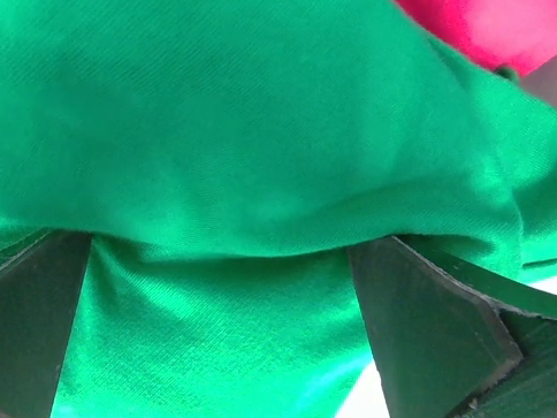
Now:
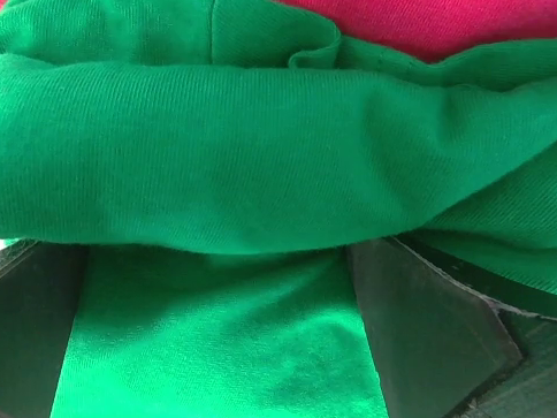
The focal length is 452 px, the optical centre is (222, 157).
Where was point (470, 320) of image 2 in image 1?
on the gripper
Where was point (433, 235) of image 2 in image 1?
moved
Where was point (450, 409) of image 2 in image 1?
on the gripper
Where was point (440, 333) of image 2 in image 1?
on the gripper
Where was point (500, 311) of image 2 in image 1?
on the gripper
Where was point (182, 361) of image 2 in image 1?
out of view
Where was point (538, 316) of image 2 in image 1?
on the gripper
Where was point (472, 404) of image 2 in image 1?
on the gripper
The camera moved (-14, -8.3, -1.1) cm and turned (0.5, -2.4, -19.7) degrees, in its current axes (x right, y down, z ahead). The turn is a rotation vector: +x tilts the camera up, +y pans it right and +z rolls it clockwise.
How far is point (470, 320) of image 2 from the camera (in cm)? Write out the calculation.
Match in image 1: it moves with the camera, so can't triangulate
Depth by eye ≈ 7.5 cm
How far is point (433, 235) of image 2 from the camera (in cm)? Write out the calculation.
Match in image 1: it moved, so can't triangulate
Depth by eye ≈ 11.1 cm
